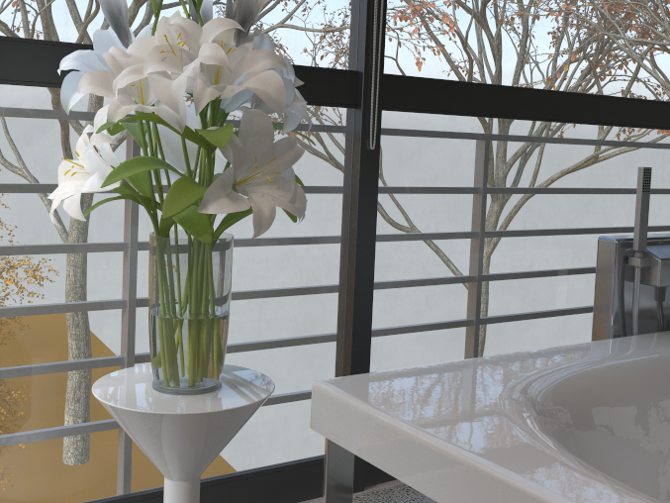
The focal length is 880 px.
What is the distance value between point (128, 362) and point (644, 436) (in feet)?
12.6

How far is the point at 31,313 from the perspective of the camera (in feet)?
16.7

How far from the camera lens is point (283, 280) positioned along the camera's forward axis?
3.47 meters

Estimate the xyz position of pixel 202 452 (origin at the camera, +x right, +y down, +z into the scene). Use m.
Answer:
(-0.22, 0.33, 1.48)

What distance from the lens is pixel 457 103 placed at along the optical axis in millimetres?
2351

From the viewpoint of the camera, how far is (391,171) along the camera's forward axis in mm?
3529

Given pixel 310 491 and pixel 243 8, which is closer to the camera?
pixel 243 8

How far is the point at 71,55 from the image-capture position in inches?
58.0

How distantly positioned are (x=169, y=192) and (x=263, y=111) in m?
0.24

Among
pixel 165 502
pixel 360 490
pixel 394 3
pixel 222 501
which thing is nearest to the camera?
pixel 165 502

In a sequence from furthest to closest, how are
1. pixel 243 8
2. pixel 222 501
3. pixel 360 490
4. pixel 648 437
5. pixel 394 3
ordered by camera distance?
pixel 394 3 → pixel 360 490 → pixel 222 501 → pixel 648 437 → pixel 243 8

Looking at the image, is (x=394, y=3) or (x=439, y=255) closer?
(x=394, y=3)

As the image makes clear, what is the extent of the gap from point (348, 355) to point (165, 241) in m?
0.91

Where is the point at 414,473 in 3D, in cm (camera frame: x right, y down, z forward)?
(11, 32, 127)

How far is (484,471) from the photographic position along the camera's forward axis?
3.75 ft

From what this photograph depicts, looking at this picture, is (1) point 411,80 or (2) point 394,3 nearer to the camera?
(1) point 411,80

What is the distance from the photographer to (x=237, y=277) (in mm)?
3421

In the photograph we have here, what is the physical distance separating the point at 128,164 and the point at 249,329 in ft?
6.89

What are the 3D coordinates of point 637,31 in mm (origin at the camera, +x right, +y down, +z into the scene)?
(4859, -3529, 13703)

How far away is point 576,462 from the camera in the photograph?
3.82ft

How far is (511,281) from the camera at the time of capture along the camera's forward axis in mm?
3676

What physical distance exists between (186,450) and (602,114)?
5.81ft

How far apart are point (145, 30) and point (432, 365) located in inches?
31.0
